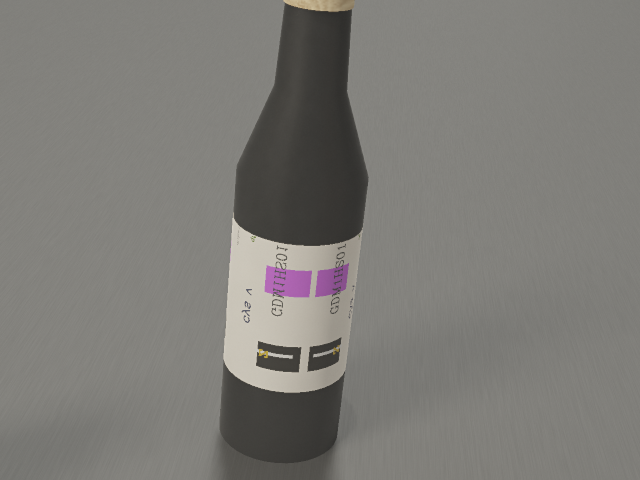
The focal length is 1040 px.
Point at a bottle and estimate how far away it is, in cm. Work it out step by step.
Pixel: (295, 247)
Edge pixels: (232, 225), (361, 234)
Size in the image = sqrt((361 - 232)^2 + (234 - 225)^2) = 129 px
Physical size ≈ 5.9 cm
Distance from the camera = focal length * physical size / size in the image = 1040 * 5.9 / 129 = 47.6 cm
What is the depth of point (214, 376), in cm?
56.3
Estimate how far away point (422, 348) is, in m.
0.61
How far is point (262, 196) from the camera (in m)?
0.45
